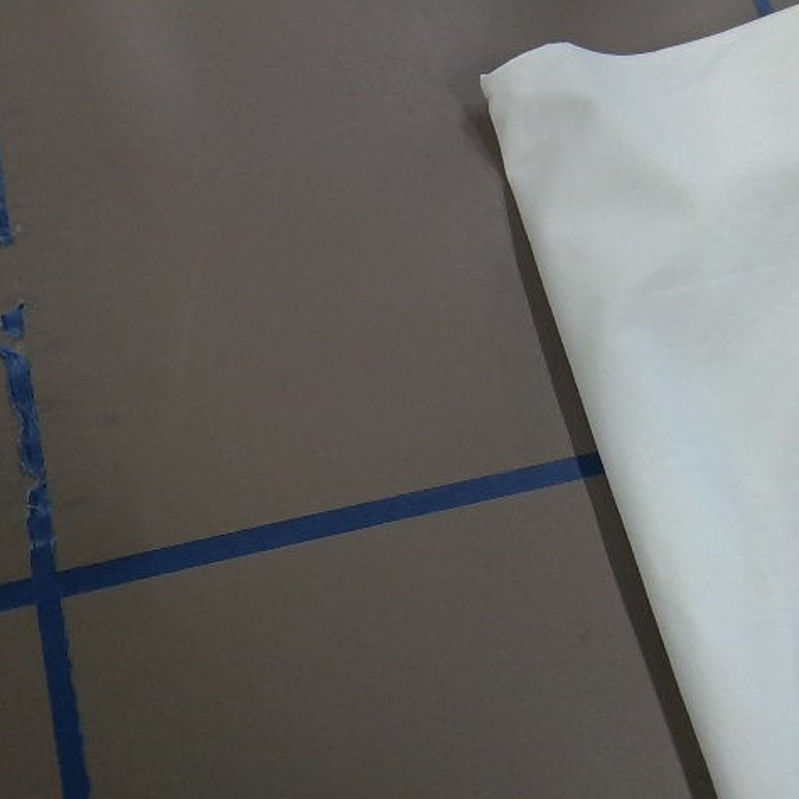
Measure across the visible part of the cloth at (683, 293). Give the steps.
Physical span ≈ 31.2 cm
Endpoints: (683, 44), (683, 693)
Apparent span = 693 - 44 = 649 px
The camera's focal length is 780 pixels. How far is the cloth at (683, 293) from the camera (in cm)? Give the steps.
Depth = focal length × physical span / apparent span = 780 × 31.2 / 649 = 37.5 cm
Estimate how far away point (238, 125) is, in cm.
35.9
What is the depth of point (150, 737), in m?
0.289
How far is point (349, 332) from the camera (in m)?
0.339
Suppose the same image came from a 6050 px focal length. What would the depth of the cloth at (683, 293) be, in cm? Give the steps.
Depth = focal length × physical span / apparent span = 6050 × 31.2 / 649 = 290.8 cm
